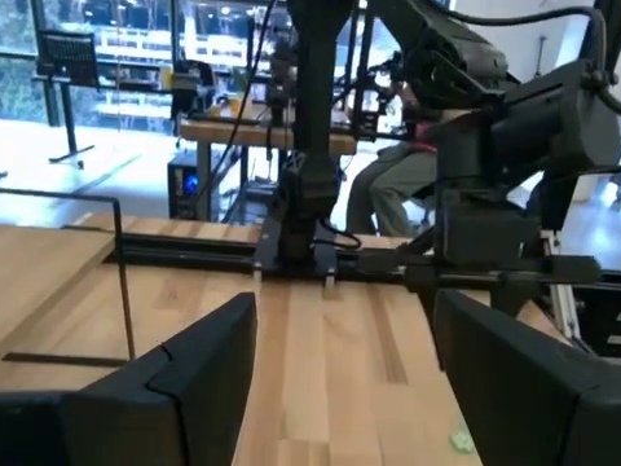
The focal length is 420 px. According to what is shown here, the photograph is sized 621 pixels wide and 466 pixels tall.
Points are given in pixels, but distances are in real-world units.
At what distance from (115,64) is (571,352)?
4712mm

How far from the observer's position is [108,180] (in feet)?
11.379

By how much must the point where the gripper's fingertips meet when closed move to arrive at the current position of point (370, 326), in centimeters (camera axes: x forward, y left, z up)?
(42.6, -6.8, -10.0)

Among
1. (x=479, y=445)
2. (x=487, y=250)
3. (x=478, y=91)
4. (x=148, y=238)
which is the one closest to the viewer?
(x=479, y=445)

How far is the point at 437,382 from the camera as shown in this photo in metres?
0.447

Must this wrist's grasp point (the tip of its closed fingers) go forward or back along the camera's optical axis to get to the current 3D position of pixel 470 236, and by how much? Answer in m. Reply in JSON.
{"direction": "forward", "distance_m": 0.189}

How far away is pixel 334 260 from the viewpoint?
64.4 centimetres

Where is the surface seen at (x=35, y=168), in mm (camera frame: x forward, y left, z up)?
(3582, 2382, 553)

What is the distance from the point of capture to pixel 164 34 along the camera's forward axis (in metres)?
3.955

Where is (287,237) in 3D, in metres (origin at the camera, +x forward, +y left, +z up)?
(0.624, 0.034, -0.007)

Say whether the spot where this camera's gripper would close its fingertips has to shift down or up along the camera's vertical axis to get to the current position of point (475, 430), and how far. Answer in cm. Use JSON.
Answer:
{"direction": "down", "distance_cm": 2.1}

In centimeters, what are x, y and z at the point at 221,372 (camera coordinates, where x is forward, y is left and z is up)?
(7.6, 1.6, -2.6)

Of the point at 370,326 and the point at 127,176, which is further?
the point at 127,176

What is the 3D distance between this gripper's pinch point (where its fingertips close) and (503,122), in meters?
0.270

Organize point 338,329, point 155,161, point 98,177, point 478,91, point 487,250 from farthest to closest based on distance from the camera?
point 155,161 > point 98,177 > point 338,329 > point 478,91 > point 487,250

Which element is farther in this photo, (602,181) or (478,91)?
(602,181)

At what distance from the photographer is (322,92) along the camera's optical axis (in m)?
0.551

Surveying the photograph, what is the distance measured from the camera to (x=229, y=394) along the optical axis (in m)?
0.081

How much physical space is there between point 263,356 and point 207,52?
4.107 meters

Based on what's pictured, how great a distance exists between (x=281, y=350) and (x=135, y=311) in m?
0.195

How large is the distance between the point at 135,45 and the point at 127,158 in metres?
1.074

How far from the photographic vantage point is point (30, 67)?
4.220 m

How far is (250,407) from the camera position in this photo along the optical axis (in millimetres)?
393

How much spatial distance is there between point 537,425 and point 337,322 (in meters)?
0.476

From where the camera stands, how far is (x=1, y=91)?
169.17 inches

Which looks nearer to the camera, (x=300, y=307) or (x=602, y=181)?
(x=300, y=307)

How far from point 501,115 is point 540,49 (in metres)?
4.699
